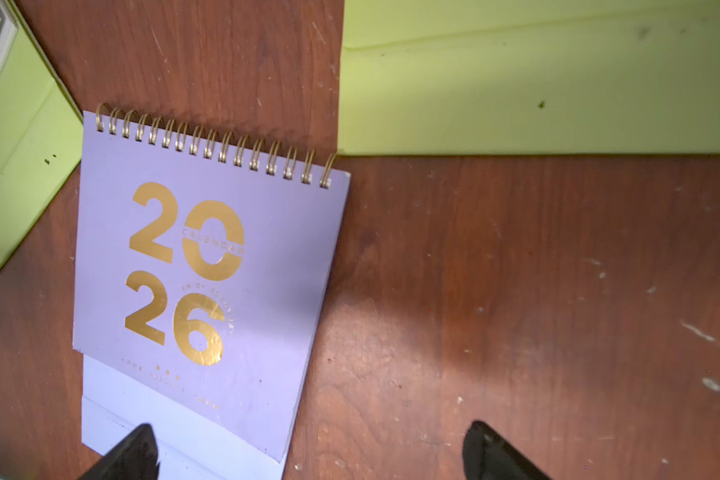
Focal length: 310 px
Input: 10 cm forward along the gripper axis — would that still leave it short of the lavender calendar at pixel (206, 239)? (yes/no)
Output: no
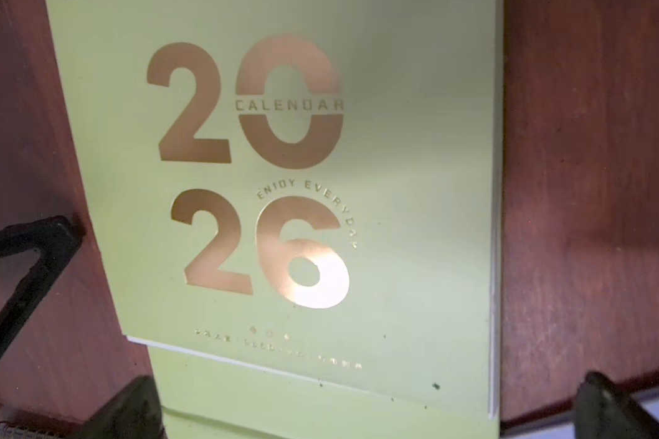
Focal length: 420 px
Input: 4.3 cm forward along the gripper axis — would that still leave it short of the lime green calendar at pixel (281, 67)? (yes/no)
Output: yes
